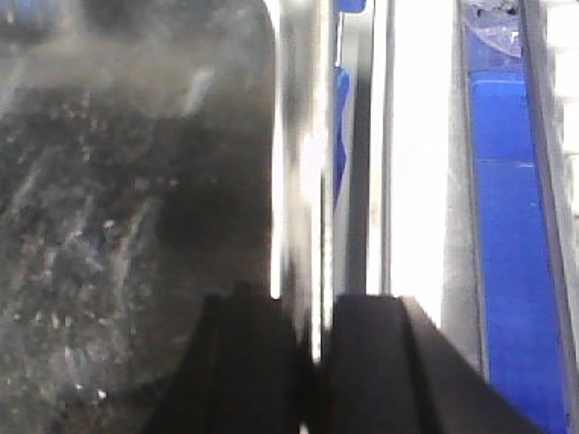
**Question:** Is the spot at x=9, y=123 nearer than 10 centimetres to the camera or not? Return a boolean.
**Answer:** False

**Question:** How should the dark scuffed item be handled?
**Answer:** Grip it firmly by its rim and keep it level while moving it.

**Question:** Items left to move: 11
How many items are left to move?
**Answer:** There are 11 items left to move.

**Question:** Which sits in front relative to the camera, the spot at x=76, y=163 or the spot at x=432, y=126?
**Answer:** The spot at x=76, y=163.

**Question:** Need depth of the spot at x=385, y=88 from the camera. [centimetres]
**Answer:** 36.0 centimetres.

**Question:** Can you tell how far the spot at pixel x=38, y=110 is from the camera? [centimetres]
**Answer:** 18.9 centimetres.

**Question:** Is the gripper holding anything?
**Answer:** Can't tell; its fingers are over a shiny rim.

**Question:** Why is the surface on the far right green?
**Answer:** It's blue, not green.

